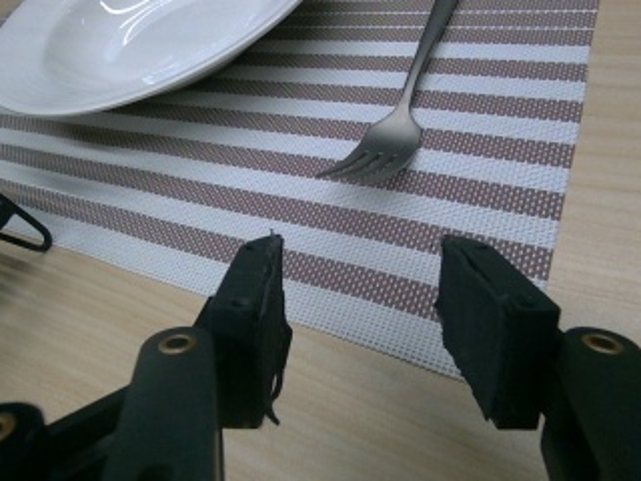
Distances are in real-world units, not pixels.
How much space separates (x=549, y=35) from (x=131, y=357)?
0.217 m

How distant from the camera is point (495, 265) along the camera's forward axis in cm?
8.1

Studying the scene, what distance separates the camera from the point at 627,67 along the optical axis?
0.553 feet

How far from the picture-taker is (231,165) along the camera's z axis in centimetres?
19.5

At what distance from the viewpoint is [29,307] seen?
0.594 feet

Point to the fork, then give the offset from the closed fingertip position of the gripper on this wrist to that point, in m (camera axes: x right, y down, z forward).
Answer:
[391, 137], offset (0.019, -0.048, 0.065)

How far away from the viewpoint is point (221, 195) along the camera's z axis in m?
0.187

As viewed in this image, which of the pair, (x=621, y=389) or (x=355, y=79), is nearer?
(x=621, y=389)

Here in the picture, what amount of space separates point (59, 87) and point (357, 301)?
0.653ft

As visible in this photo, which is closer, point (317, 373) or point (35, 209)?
point (317, 373)

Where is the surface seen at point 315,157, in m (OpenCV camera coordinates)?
(-0.002, -0.035, 0.185)

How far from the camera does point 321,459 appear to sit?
0.397 feet

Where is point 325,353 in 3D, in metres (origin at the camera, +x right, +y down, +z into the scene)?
(0.002, 0.036, 0.137)

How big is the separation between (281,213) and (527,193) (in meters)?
0.090

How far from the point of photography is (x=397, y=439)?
0.119m

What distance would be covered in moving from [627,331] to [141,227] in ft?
0.590

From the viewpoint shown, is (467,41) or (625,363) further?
(467,41)

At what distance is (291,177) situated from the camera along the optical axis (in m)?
0.182
